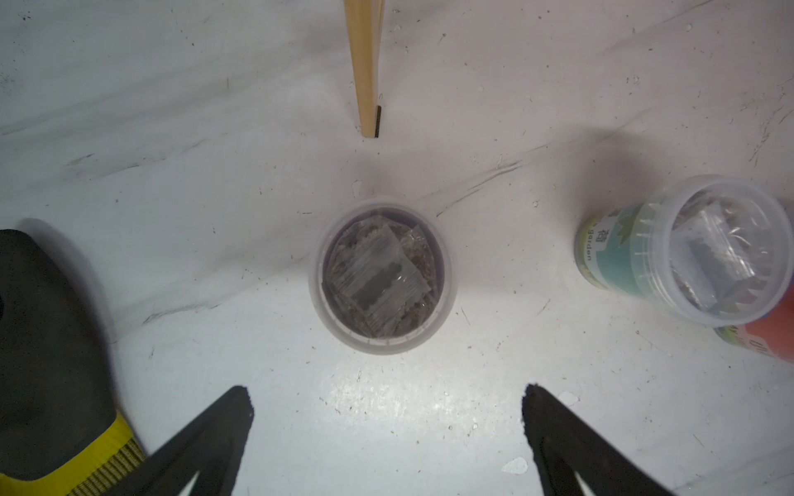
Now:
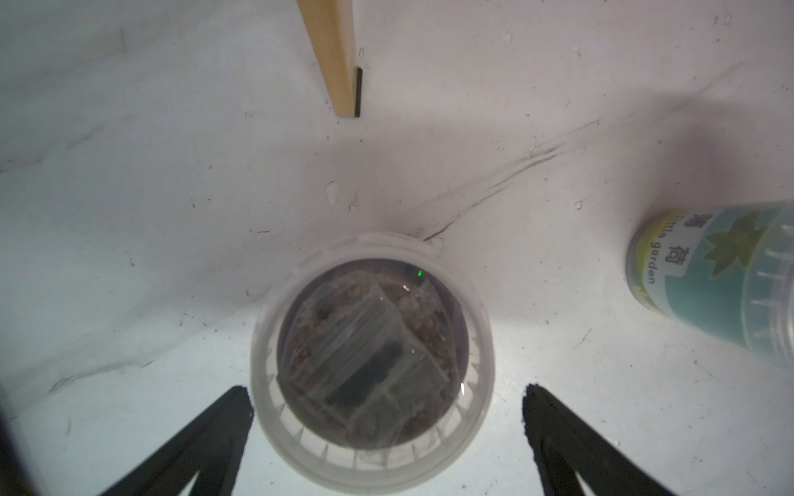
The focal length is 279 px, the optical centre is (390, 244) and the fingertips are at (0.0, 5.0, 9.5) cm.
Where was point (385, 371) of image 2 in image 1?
[390, 282]
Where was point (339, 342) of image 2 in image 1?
[361, 260]
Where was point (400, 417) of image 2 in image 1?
[398, 312]
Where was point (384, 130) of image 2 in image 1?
[394, 147]
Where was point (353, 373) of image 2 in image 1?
[369, 280]
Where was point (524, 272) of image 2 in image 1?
[496, 252]
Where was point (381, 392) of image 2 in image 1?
[386, 295]
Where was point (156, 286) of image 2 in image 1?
[229, 248]
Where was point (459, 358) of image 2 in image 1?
[438, 280]
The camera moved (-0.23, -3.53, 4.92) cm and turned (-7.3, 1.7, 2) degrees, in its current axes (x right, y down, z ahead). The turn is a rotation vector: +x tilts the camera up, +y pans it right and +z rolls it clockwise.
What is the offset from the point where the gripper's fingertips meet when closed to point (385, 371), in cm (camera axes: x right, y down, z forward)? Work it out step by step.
Match in image 1: (390, 282)
Lens distortion: small
With the camera's turn undone = (390, 282) rotated by (7.3, -1.7, -2) degrees = (382, 246)
Parallax in y = 246 - 371 = -125 px
Pixels from centre = 246 - 244 = 2 px
Depth = (focal length · move down - pixels from centre · move ahead) / parallax = (279 · (-3.53) - 2 · 4.92) / (-125) = (-984.87 - 9.84) / (-125) = -994.71 / (-125) = 8.0 cm
Right of the camera ≈ -0.1 cm
Down from the camera ≈ 3.4 cm
Offset = (right, down, depth) - fingertips = (-0.1, 3.4, 8.0) - (0.0, 5.0, 9.5) = (-0.1, -1.6, -1.5) cm
Would the fingertips close on that exact spot? no
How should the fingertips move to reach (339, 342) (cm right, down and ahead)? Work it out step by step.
Match in image 1: (361, 260)
Lens distortion: small
With the camera's turn undone = (361, 260) rotated by (7.3, -1.7, -2) degrees = (353, 226)
Parallax in y = 226 - 342 = -116 px
Pixels from centre = 226 - 244 = -18 px
Depth = (focal length · move down - pixels from centre · move ahead) / parallax = (279 · (-3.53) - (-18) · 4.92) / (-116) = (-984.87 - (-88.56)) / (-116) = -896.31 / (-116) = 7.7 cm
Right of the camera ≈ -1.4 cm
Down from the camera ≈ 2.5 cm
Offset = (right, down, depth) - fingertips = (-1.4, 2.5, 7.7) - (0.0, 5.0, 9.5) = (-1.4, -2.5, -1.8) cm
Would the fingertips close on that exact spot? no
